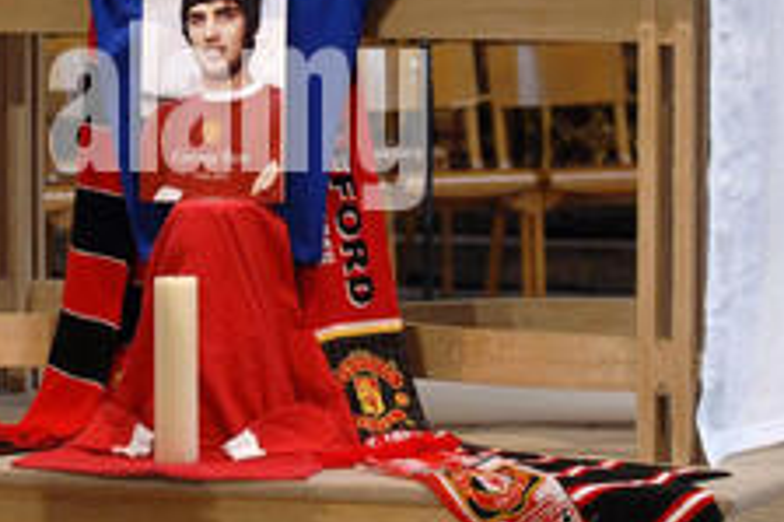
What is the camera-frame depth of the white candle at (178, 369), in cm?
1032.9
